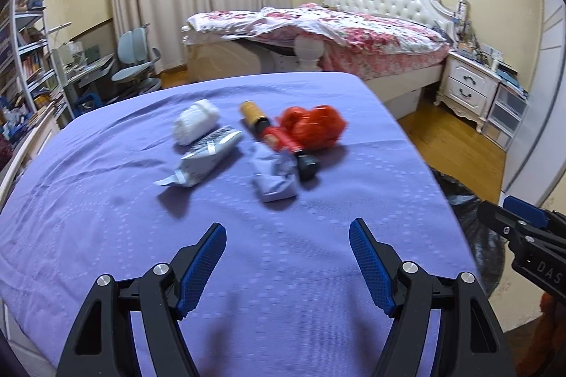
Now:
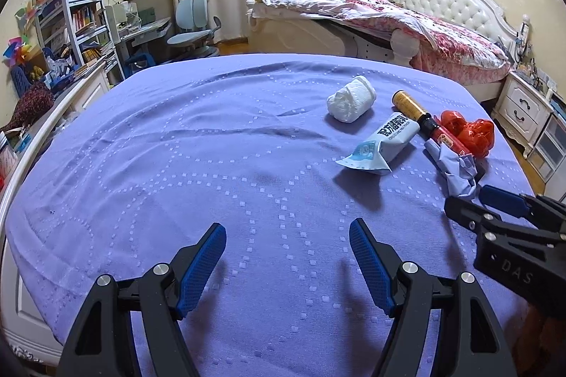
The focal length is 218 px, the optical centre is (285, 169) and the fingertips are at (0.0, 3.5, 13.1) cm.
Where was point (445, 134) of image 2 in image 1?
[273, 133]
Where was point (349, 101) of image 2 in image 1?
[181, 127]
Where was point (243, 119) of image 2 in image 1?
[120, 157]
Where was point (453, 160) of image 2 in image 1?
[265, 160]
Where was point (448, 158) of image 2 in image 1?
[259, 158]
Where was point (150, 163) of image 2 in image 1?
[65, 200]
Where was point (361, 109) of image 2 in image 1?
[196, 131]
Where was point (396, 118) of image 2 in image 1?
[217, 132]
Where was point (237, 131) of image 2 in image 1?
[113, 168]
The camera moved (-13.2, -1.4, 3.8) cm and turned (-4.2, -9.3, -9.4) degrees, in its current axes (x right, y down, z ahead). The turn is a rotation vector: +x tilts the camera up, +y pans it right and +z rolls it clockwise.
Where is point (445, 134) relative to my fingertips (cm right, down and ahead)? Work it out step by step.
Match in image 1: (273, 133)
Lens distortion: too large to triangulate
Estimated depth ≈ 17.3 cm
Right of the camera ≈ 16.0 cm
Down from the camera ≈ -3.6 cm
Offset = (right, down, depth) − fingertips = (16.0, -3.6, 17.3) − (0.0, 3.5, 13.1) = (16.0, -7.1, 4.2) cm
Between the fingers? no
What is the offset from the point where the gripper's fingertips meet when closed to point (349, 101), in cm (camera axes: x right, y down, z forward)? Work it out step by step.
Match in image 1: (181, 127)
Lens distortion: too large to triangulate
Estimated depth ≈ 19.9 cm
Right of the camera ≈ 6.2 cm
Down from the camera ≈ -6.6 cm
Offset = (right, down, depth) − fingertips = (6.2, -6.6, 19.9) − (0.0, 3.5, 13.1) = (6.2, -10.1, 6.8) cm
Between the fingers? no
